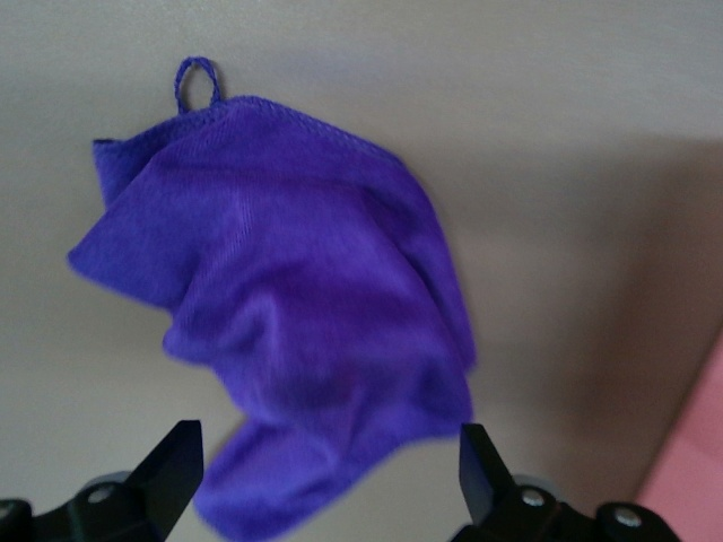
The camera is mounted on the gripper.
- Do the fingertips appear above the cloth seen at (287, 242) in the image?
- no
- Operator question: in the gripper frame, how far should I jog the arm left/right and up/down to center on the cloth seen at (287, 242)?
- 2.1 centimetres left / 7.0 centimetres up
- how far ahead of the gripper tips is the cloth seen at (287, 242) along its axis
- about 2.7 centimetres
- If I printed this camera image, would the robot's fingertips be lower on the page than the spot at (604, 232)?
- yes
